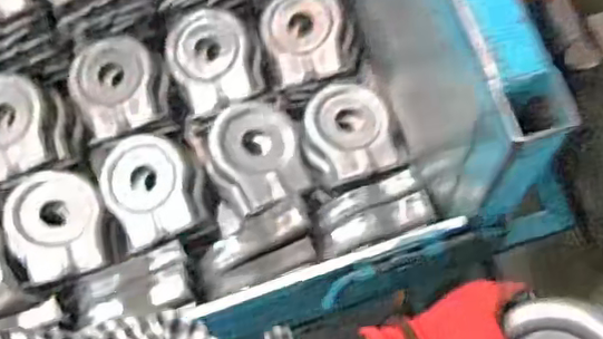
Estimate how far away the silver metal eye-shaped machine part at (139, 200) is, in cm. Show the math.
Edge pixels: (126, 138), (169, 239)
True size: about 11.9 cm
Size in the image = sqrt((169 - 126)^2 + (239 - 138)^2) = 110 px
Focal length: about 660 px
Distance from the camera = focal length * true size / size in the image = 660 * 11.9 / 110 = 71.4 cm
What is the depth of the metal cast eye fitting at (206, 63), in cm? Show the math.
Edge pixels: (190, 12), (232, 103)
True size: about 11.6 cm
Size in the image = sqrt((232 - 190)^2 + (103 - 12)^2) = 100 px
Distance from the camera = focal length * true size / size in the image = 660 * 11.6 / 100 = 76.6 cm
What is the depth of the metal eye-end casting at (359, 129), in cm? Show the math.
Edge pixels: (330, 83), (364, 180)
True size: about 11.6 cm
Size in the image = sqrt((364 - 330)^2 + (180 - 83)^2) = 103 px
Distance from the camera = focal length * true size / size in the image = 660 * 11.6 / 103 = 74.3 cm
